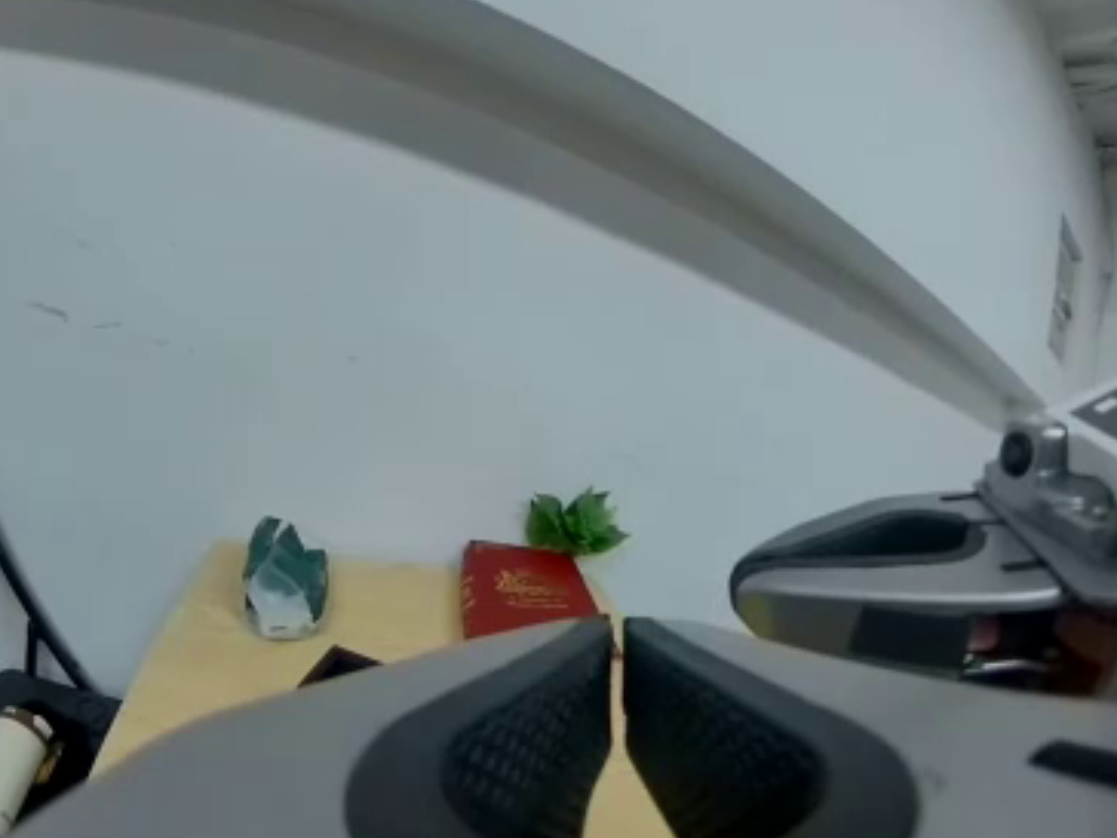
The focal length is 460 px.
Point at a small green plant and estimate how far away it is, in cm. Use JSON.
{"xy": [578, 529], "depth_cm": 75.4}
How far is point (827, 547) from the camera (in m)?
0.173
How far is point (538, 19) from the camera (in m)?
0.476
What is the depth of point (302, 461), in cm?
58.5
